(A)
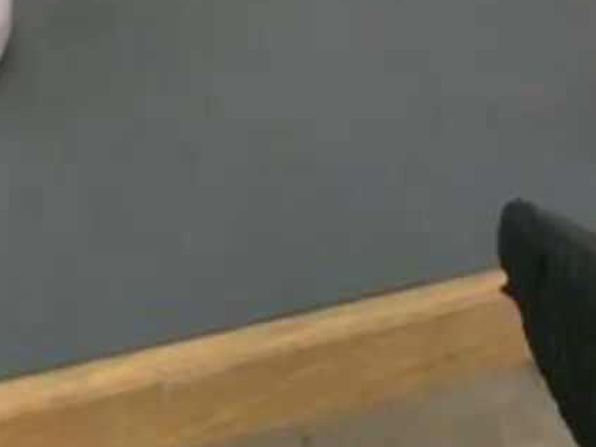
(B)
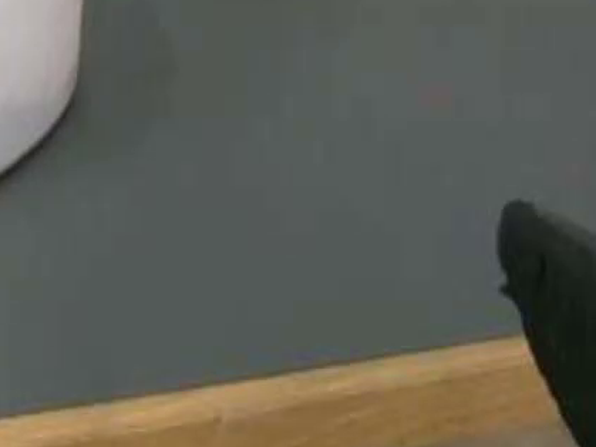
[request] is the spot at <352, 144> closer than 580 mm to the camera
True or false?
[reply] true
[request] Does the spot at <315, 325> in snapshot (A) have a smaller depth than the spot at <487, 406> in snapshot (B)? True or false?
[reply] true
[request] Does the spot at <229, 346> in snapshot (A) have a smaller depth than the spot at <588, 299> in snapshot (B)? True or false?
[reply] false
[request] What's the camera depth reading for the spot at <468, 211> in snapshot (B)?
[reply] approx. 269 mm
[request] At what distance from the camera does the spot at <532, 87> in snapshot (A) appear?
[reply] approx. 282 mm
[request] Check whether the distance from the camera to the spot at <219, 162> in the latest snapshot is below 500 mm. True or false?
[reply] true
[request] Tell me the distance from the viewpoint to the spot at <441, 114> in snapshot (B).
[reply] approx. 316 mm
